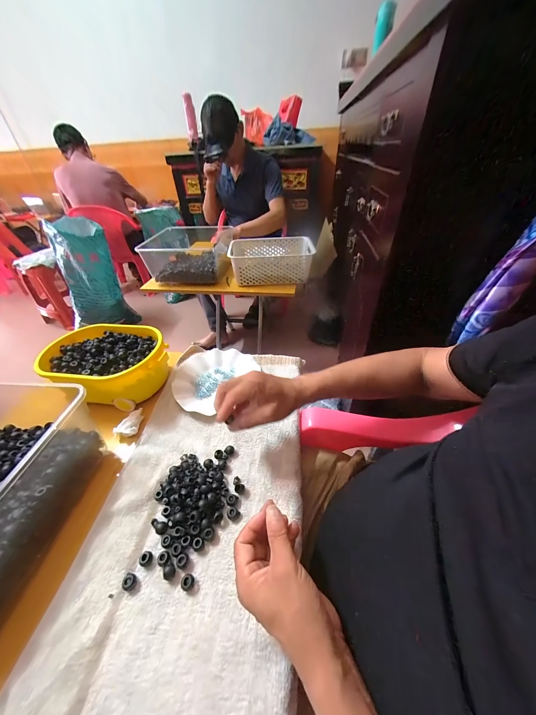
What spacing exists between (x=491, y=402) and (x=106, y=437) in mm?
623

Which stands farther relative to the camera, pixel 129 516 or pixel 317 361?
pixel 317 361

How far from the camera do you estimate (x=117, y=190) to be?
1.719 metres

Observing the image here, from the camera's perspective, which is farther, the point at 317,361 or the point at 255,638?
the point at 317,361

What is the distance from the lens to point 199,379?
55.3cm

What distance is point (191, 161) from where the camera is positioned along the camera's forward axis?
1.554m

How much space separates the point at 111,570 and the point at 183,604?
106mm

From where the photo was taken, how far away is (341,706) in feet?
0.622

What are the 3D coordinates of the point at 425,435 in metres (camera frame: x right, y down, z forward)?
(0.281, 0.139, 0.442)

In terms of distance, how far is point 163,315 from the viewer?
78.93 inches

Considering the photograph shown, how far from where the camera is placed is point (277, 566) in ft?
0.795

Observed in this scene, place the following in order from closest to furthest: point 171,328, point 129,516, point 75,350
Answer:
point 129,516, point 75,350, point 171,328

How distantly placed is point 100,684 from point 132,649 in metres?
0.031

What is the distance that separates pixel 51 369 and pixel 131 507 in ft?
1.078

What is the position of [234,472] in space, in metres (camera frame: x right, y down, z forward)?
(-0.054, 0.185, 0.399)

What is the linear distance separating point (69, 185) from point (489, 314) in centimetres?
227.3

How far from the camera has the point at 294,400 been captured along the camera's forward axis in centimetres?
35.3

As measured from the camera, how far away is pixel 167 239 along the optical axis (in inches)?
62.81

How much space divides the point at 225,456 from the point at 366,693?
0.280 m

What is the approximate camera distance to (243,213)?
1447 millimetres

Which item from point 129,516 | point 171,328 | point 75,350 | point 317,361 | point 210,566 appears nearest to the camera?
point 210,566

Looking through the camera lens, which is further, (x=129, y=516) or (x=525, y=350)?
(x=129, y=516)

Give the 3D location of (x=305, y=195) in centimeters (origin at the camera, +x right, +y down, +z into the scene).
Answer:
(25.3, -108.5, 166.2)
